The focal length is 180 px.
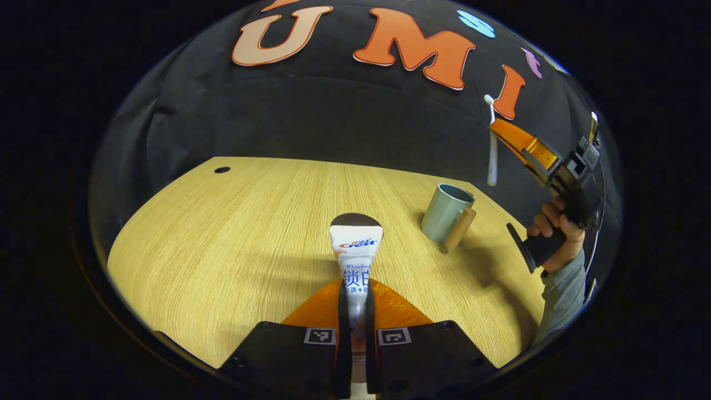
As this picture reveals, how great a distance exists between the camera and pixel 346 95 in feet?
1.400

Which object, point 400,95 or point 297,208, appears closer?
point 297,208

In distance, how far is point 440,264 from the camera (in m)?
0.280

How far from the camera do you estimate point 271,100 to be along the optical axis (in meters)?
0.406

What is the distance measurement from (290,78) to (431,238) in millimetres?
600

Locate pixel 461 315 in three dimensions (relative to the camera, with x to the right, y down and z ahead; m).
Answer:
(0.160, 0.192, 0.185)

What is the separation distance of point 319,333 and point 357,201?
37.3cm

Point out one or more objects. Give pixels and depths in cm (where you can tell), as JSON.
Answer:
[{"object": "white toothbrush", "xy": [492, 151], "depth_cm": 17.0}, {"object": "wooden desktop", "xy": [233, 244], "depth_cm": 24.0}, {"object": "grey-green cup", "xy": [446, 213], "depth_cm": 30.2}, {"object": "white toothpaste tube", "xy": [355, 250], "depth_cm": 14.3}, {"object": "grey sleeve", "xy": [564, 294]}]

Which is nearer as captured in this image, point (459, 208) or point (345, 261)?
point (345, 261)

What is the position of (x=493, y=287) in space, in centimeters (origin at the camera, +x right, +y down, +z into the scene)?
(26.4, 18.1, 23.0)

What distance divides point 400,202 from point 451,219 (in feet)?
0.564

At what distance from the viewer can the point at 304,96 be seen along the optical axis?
1.367ft

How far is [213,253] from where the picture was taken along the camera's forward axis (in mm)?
209

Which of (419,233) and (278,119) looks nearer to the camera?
(419,233)

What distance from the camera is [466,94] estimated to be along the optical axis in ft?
1.346

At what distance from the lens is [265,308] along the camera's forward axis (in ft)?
0.542

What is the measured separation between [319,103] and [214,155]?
45.8 cm

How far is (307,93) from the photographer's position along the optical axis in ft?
1.345
